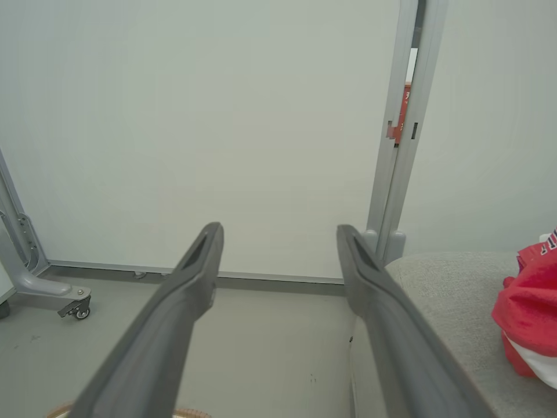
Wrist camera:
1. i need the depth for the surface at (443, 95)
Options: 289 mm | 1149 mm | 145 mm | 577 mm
577 mm
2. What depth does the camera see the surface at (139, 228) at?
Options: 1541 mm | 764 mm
764 mm
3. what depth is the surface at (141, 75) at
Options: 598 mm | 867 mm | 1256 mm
598 mm
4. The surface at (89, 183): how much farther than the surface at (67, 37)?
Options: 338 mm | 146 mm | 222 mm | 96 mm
146 mm
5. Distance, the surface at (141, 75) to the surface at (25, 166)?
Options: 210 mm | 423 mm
423 mm
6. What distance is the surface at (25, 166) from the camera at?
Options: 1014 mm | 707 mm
707 mm
